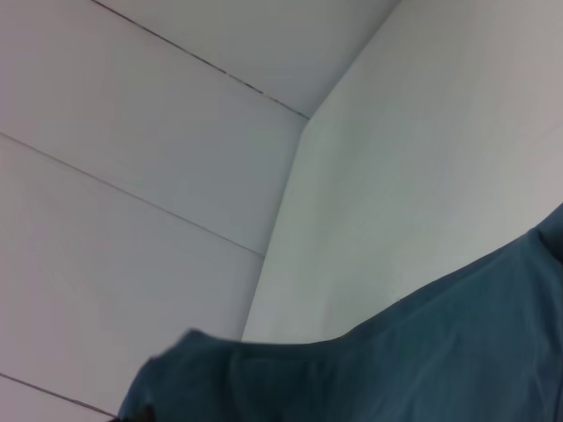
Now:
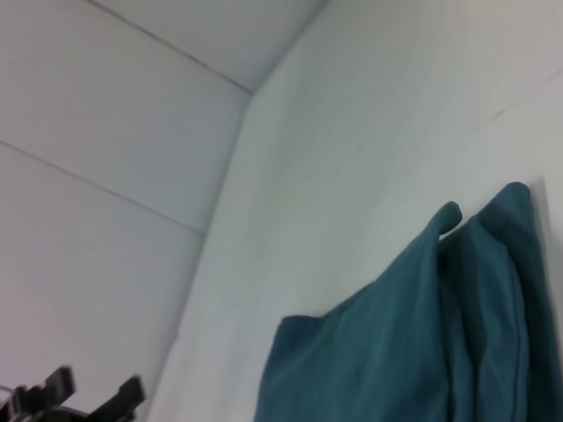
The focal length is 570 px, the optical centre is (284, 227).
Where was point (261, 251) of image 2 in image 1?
[319, 270]
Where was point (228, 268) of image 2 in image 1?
[286, 288]
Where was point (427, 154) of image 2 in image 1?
[484, 172]
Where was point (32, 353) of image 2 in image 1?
[102, 369]
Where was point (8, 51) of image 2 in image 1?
[81, 86]
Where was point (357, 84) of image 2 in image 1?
[412, 106]
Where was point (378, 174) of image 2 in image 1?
[435, 192]
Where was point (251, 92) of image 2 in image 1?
[306, 117]
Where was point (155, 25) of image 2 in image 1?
[215, 57]
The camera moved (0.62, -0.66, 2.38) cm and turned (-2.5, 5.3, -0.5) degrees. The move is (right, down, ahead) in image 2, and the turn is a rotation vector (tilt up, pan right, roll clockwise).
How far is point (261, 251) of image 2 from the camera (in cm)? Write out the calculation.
Same point in image 1: (319, 270)
Lens distortion: small
Without the rotation = (319, 270) rotated by (2.5, -5.3, 0.5) degrees = (266, 245)
Disparity in y = 245 - 251 = -6 px, too small to triangulate
Depth ~ 79.3 cm
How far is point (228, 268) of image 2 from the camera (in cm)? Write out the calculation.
Same point in image 1: (286, 288)
Lens distortion: small
Without the rotation = (286, 288) rotated by (2.5, -5.3, 0.5) degrees = (233, 263)
Disparity in x = 233 - 228 = 5 px, too small to triangulate
Depth ~ 89.9 cm
